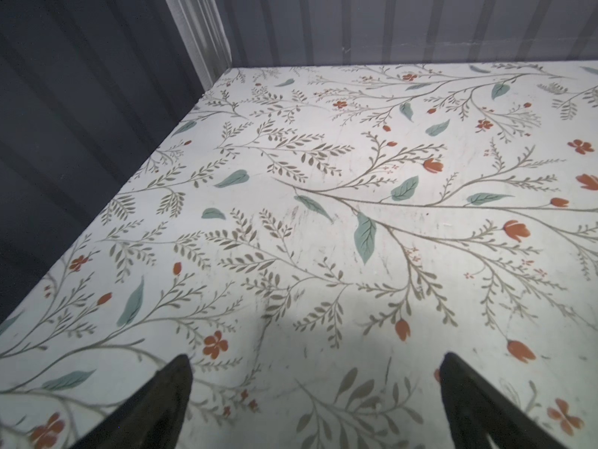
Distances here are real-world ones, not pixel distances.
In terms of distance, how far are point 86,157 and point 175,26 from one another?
0.713ft

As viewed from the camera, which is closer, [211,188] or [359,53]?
[211,188]

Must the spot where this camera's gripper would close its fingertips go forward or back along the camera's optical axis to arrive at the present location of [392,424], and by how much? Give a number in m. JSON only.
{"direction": "forward", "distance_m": 0.021}

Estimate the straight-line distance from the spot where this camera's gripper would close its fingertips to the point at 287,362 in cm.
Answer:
5.0

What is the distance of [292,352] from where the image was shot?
0.141 meters

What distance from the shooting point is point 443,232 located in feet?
0.545

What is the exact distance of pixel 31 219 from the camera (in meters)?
0.240

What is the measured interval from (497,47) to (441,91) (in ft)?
0.447

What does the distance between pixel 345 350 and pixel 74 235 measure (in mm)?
291

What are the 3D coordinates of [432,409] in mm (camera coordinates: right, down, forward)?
(63, 82, 115)

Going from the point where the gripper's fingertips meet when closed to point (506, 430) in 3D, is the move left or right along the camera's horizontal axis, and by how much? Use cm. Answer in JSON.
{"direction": "right", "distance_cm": 4.7}

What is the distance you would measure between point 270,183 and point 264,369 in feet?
0.449

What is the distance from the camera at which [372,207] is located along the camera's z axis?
0.189 meters

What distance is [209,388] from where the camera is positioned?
13.9cm

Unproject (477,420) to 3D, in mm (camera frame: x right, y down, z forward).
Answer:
(53, 54, 71)

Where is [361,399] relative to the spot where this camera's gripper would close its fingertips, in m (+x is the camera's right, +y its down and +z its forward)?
(0.025, 0.030, 0.029)

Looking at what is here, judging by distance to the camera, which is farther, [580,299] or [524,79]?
[524,79]

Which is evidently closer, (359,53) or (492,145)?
(492,145)

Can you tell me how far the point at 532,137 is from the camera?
20.2 cm

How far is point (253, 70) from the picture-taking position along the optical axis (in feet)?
1.205

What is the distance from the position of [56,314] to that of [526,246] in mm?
314

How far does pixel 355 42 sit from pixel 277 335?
1.242ft

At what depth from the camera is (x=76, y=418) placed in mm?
143

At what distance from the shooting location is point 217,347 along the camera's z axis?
15.0 cm

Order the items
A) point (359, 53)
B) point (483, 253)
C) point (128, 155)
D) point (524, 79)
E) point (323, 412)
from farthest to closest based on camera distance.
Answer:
point (359, 53), point (128, 155), point (524, 79), point (483, 253), point (323, 412)

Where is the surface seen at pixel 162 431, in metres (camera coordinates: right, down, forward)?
(-0.043, 0.061, 0.083)

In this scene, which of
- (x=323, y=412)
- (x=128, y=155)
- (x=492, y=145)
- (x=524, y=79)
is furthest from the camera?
(x=128, y=155)
